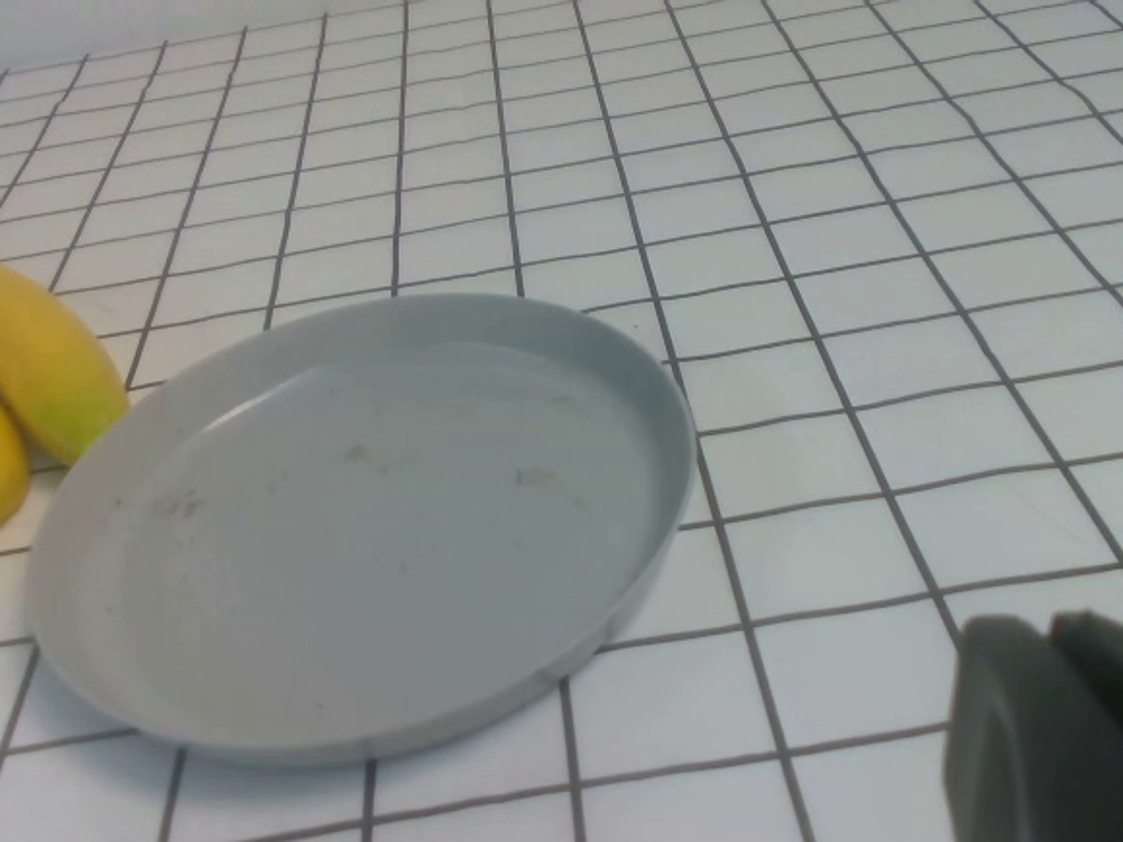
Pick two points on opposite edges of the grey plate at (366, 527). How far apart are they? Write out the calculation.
Real size ≈ 18.5 cm
Edge pixels: (39, 641), (690, 424)
Apparent size = √((690 - 39)² + (641 - 424)²) = 686 px
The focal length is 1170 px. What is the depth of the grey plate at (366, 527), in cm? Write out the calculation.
Depth = focal length · real size / apparent size = 1170 · 18.5 / 686 = 31.6 cm
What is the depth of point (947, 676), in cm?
28.1
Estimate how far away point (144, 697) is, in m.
0.31
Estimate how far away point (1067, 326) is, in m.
0.38
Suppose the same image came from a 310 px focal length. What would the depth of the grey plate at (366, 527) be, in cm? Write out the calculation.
Depth = focal length · real size / apparent size = 310 · 18.5 / 686 = 8.4 cm
